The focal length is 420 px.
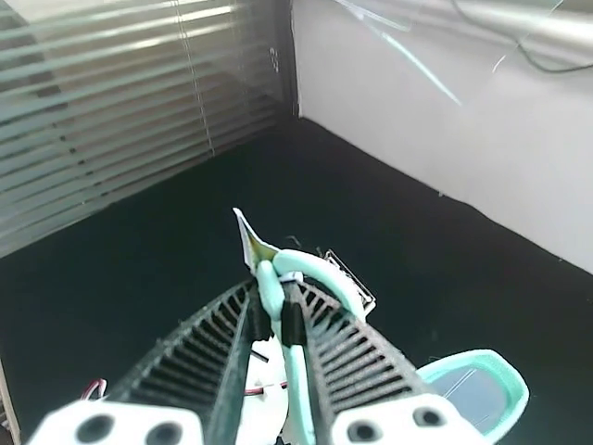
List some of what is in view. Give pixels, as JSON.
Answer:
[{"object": "small pale tag", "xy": [248, 241]}]

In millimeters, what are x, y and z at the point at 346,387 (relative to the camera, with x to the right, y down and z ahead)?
(11, 36, 90)

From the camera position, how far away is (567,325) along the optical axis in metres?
0.47

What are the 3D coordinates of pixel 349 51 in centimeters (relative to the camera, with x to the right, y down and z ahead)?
(9.0, -26.5, 67.7)

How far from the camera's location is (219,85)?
72.9 centimetres

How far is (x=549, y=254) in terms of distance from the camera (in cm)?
55.9

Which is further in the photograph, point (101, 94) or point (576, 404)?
point (101, 94)

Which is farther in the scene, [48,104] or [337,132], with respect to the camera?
[337,132]

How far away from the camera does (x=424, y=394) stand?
0.08 metres

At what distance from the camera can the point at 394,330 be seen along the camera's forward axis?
49.2cm

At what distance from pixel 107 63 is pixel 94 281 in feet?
1.01

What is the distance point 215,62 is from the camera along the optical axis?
2.307 ft

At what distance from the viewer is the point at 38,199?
25.34 inches

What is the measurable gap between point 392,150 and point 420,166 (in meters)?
0.06

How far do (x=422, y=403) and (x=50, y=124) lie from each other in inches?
25.89

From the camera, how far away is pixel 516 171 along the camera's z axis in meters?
0.54

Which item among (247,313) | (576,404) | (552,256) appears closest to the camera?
(247,313)

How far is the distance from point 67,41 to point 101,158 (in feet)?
0.59
